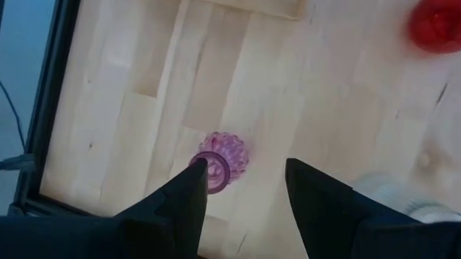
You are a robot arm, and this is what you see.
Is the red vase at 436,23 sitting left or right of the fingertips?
Right

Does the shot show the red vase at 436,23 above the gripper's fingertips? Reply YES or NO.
YES

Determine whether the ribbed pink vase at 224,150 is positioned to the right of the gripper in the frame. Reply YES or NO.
NO

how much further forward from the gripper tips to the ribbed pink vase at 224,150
143 mm

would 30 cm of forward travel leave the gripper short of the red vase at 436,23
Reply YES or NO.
NO

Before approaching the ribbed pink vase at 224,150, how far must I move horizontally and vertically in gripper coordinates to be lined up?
Left by 10 mm, down by 60 mm

